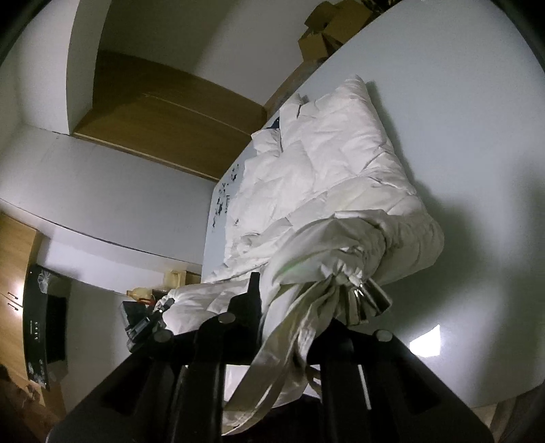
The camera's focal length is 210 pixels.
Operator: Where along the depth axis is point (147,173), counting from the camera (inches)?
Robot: Roughly 34.7 inches from the viewpoint.
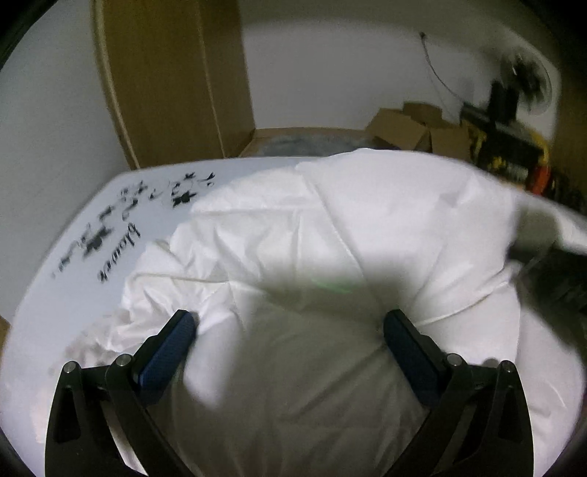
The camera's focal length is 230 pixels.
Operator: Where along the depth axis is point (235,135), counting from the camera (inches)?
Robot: Roughly 42.9 inches from the viewpoint.
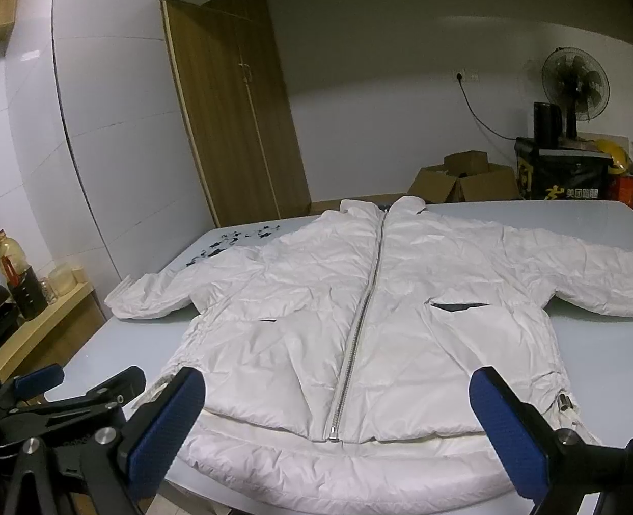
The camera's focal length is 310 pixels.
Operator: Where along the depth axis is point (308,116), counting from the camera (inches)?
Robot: Roughly 76.1 inches from the viewpoint.
